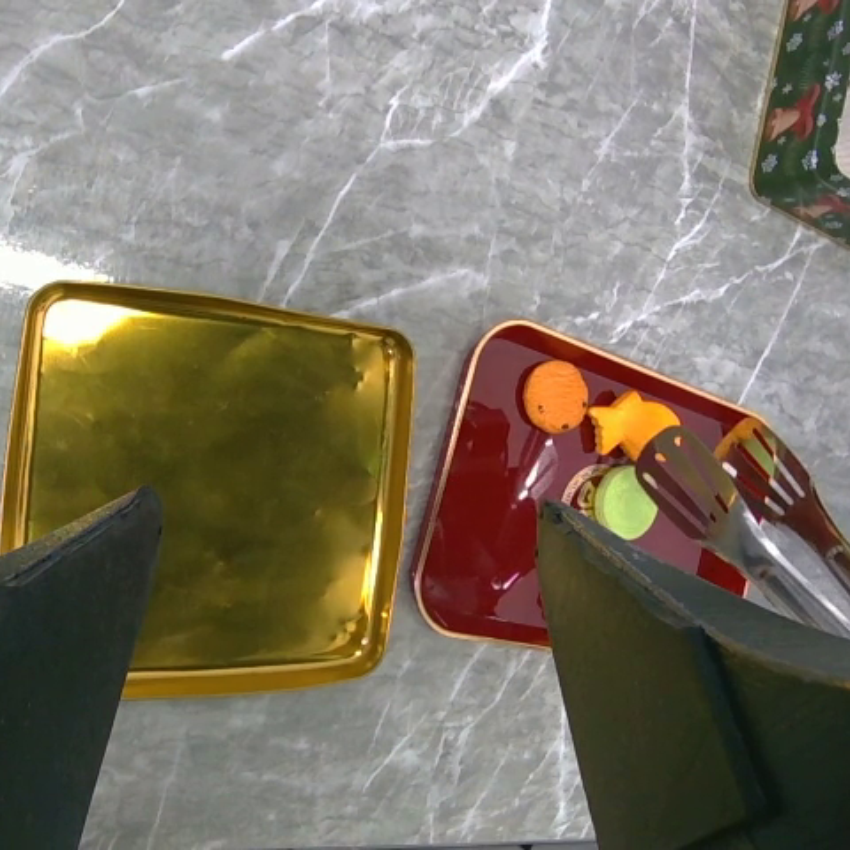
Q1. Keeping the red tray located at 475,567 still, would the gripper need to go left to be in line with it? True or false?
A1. false

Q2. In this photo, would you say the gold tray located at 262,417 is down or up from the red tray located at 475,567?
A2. up

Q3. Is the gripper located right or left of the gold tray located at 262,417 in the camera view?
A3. right

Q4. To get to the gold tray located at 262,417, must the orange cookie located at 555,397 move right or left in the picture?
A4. left

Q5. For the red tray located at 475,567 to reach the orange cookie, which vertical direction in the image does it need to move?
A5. up

